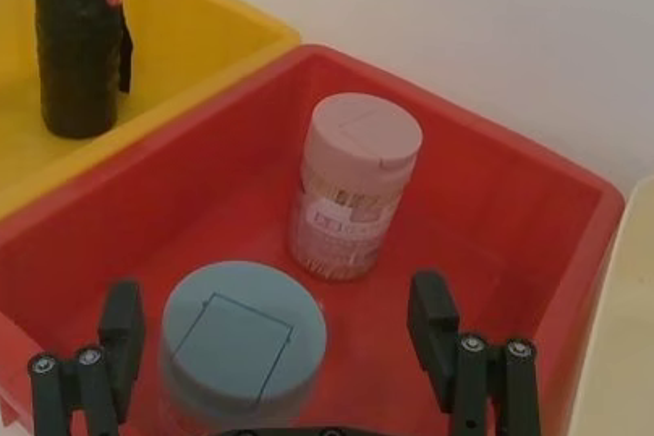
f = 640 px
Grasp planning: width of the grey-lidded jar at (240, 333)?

Around 48 millimetres

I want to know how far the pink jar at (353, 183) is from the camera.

Around 273 millimetres

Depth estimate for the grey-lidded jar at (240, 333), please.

Around 186 millimetres

